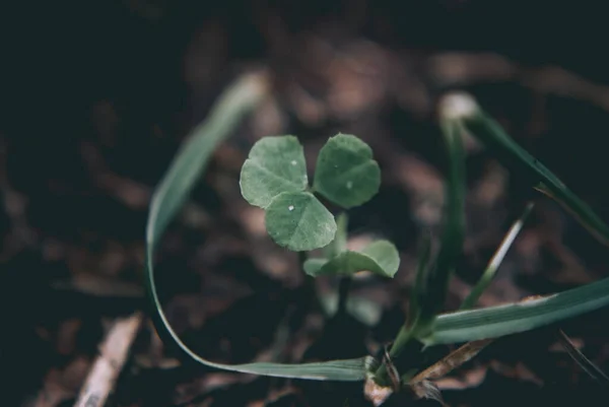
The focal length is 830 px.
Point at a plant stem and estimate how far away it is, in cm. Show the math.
Location: (335, 252)
Endpoints: (339, 213), (342, 313)
Size in the image = sqrt((342 - 339)**2 + (313 - 213)**2) = 100 px
Actual size ~ 1.6 cm
Depth = focal length * actual size / size in the image = 830 * 1.6 / 100 = 13.3 cm
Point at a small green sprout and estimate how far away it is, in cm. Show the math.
Location: (307, 210)
Endpoints: (258, 141), (392, 275)
Size in the image = sqrt((392 - 258)**2 + (275 - 141)**2) = 190 px
Actual size ~ 2.8 cm
Depth = focal length * actual size / size in the image = 830 * 2.8 / 190 = 12.2 cm
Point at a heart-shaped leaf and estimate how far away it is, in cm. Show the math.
Location: (358, 261)
Endpoints: (305, 269), (399, 256)
Size in the image = sqrt((399 - 305)**2 + (269 - 256)**2) = 95 px
Actual size ~ 1.4 cm
Depth = focal length * actual size / size in the image = 830 * 1.4 / 95 = 12.2 cm
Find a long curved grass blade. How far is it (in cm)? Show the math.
Location: (173, 203)
Endpoints: (194, 130), (264, 374)
Size in the image = sqrt((264 - 194)**2 + (374 - 130)**2) = 254 px
Actual size ~ 4.4 cm
Depth = focal length * actual size / size in the image = 830 * 4.4 / 254 = 14.4 cm
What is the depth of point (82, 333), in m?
0.136
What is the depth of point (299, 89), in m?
0.188
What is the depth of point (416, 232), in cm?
15.7
